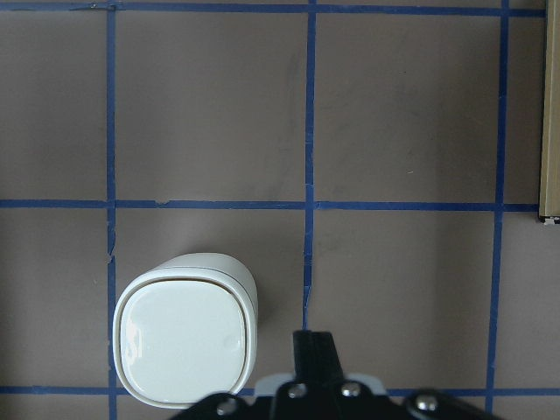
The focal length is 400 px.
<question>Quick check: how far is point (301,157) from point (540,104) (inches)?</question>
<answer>11.9</answer>
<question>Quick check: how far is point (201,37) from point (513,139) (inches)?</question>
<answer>15.8</answer>
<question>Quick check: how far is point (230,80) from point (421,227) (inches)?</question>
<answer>11.7</answer>
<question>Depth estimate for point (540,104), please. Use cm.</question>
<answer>49.8</answer>
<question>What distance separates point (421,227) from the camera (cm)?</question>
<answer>50.7</answer>
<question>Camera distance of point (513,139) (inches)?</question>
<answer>19.7</answer>
